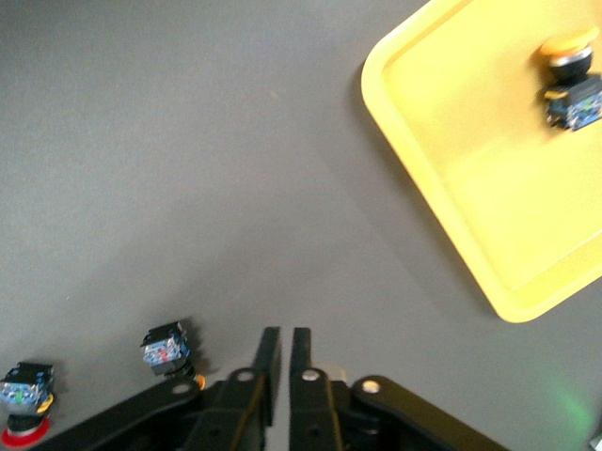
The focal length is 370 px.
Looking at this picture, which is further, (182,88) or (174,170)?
(174,170)

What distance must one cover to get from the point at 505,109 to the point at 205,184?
285mm

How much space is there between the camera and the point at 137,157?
31.4 centimetres

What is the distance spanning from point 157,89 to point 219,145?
6.6 centimetres

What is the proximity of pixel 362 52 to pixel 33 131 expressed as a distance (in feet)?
0.92

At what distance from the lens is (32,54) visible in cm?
27.8

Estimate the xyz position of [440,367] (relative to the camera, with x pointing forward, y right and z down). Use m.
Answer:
(0.445, 0.169, 0.174)

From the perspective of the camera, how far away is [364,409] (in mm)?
104

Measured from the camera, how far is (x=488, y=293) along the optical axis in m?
0.38

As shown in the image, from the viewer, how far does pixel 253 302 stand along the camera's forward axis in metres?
0.38

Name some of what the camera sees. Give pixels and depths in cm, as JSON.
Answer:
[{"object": "yellow button", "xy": [569, 79], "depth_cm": 31.1}, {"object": "yellow tray", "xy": [470, 170], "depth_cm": 35.2}]

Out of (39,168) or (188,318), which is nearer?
(39,168)

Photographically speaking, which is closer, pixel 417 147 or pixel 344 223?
pixel 417 147

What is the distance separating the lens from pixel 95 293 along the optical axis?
0.35 metres

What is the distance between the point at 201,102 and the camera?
0.30 metres

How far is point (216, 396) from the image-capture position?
109 millimetres

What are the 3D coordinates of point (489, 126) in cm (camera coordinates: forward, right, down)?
(33.8, 17.4, -9.4)

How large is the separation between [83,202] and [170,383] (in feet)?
0.89
